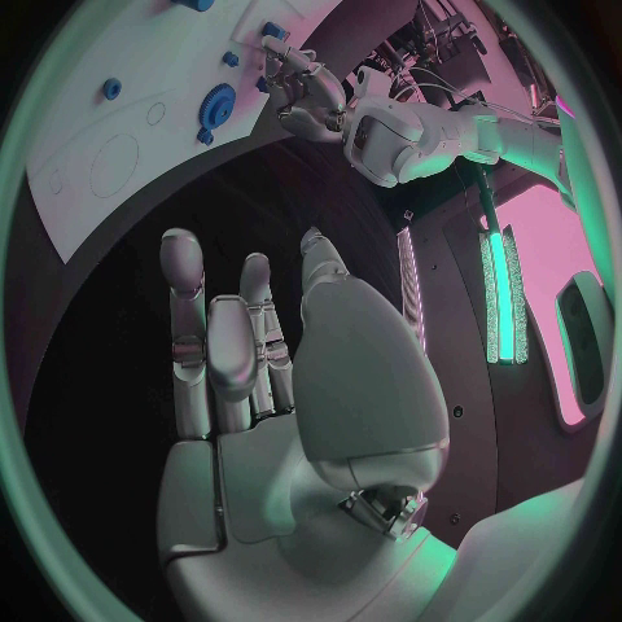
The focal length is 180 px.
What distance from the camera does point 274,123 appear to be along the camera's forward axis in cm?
41.7

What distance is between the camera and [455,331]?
1149mm

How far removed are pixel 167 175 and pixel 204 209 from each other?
0.347 ft

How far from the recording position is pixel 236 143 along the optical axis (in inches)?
13.66

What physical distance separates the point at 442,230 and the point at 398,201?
81.0 cm

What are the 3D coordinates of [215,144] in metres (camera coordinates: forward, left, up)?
(0.246, 0.171, 0.252)

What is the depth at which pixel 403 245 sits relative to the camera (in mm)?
2250

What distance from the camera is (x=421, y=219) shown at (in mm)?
2229

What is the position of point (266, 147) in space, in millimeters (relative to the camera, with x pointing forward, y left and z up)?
(488, 136, 449)

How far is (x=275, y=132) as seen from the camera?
1.558ft

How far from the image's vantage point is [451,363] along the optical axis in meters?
1.06

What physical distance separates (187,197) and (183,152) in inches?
3.94

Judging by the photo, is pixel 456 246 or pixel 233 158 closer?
pixel 233 158

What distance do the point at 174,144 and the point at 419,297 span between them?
2038mm

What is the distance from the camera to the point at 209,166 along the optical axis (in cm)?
29.9

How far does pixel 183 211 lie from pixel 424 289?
2.04m

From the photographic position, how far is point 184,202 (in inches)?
10.48

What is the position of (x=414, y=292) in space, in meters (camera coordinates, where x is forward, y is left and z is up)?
(1.715, -1.200, 0.166)

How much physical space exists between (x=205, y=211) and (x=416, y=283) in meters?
2.06

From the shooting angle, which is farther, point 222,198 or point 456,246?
point 456,246
